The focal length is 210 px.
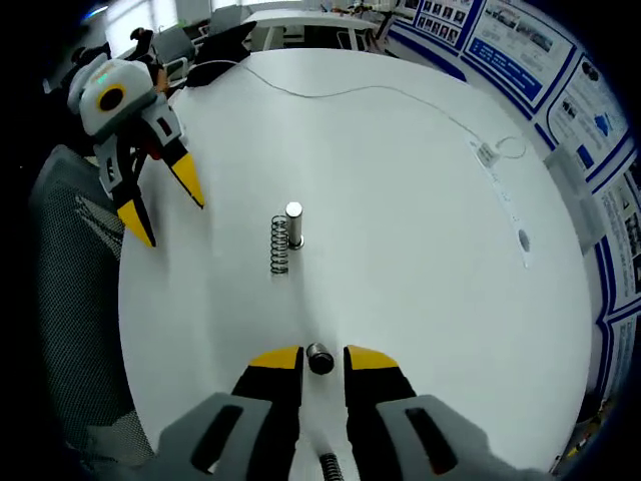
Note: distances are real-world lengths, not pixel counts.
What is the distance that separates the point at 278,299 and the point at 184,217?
14.0 cm

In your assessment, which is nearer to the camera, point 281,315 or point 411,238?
point 281,315

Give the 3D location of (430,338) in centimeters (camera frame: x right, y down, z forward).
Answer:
(10.6, 9.1, 17.9)

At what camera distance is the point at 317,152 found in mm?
246

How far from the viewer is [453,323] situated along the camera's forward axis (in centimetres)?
18.7

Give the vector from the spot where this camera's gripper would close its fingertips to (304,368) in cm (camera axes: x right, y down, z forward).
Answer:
(-2.1, 4.1, 3.4)

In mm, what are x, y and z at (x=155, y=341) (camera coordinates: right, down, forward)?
(-169, 94, 146)

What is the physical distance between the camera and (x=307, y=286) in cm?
18.7

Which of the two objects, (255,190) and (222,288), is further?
(255,190)

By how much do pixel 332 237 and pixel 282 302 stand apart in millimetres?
77

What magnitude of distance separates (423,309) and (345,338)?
0.084 metres

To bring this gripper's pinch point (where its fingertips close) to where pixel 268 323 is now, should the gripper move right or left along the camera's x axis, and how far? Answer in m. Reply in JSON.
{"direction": "left", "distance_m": 0.052}

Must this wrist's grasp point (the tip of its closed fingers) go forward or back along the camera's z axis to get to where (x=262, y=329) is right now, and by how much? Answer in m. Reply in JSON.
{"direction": "forward", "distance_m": 0.043}

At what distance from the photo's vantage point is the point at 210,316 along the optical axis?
0.166 metres

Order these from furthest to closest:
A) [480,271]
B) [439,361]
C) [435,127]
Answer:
[435,127] > [480,271] > [439,361]

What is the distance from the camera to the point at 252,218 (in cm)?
20.4

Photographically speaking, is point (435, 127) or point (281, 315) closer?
point (281, 315)

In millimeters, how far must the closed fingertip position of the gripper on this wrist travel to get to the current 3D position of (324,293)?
64

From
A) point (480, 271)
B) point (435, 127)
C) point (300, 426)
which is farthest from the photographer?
point (435, 127)

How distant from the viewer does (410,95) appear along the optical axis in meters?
0.351

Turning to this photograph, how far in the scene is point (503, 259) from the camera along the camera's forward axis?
226mm

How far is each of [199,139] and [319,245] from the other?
0.239 metres

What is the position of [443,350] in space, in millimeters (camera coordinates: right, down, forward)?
(123, 106, 175)

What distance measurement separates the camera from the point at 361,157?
25.0 centimetres

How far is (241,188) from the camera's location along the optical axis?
0.216 metres

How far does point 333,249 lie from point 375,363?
13.2 centimetres

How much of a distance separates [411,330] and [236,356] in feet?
0.534
